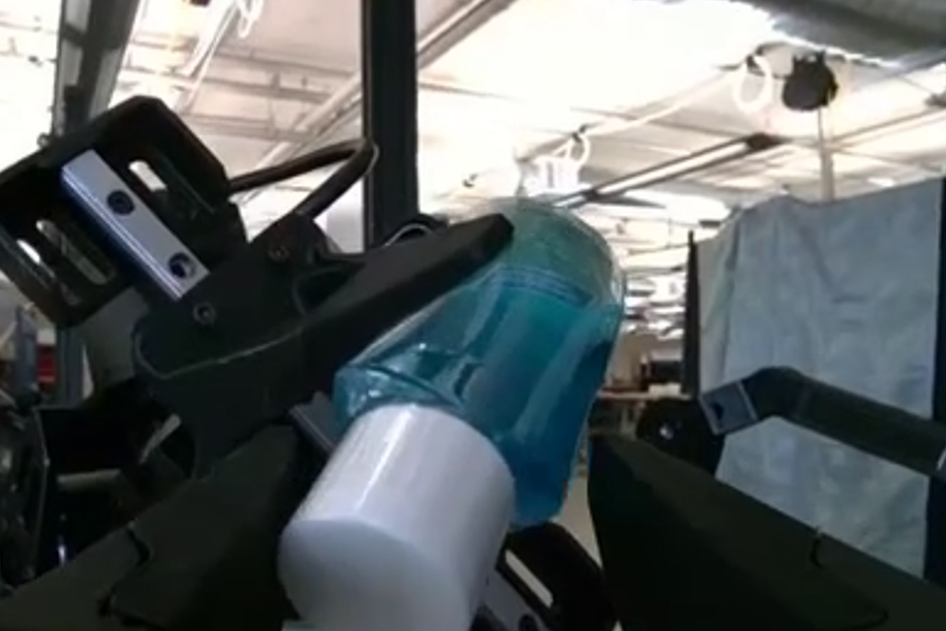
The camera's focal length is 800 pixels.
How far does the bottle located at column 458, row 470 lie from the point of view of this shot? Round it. Roughly 9 centimeters
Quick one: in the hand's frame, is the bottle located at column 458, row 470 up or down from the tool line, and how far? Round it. Up by 1 centimeter
